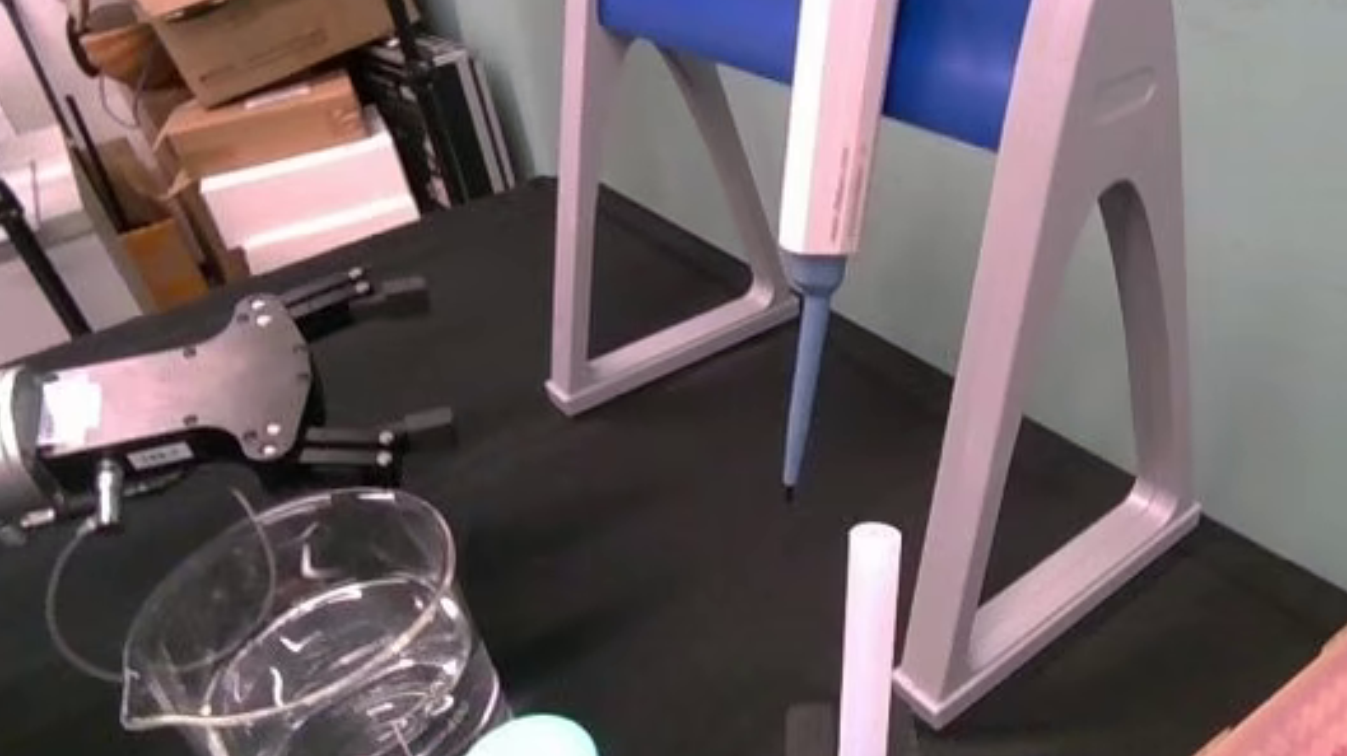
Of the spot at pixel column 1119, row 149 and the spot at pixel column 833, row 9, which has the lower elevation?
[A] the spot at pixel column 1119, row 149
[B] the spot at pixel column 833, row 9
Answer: [A] the spot at pixel column 1119, row 149
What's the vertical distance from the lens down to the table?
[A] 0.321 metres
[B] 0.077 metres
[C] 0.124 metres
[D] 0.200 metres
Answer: [A] 0.321 metres
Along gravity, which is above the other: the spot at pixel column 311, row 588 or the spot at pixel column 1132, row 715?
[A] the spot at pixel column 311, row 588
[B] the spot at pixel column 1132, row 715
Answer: [A] the spot at pixel column 311, row 588
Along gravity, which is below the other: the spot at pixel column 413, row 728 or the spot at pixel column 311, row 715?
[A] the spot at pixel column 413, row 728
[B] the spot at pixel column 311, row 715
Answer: [A] the spot at pixel column 413, row 728
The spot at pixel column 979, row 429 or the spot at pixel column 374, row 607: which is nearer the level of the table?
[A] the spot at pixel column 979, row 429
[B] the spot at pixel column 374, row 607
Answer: [B] the spot at pixel column 374, row 607
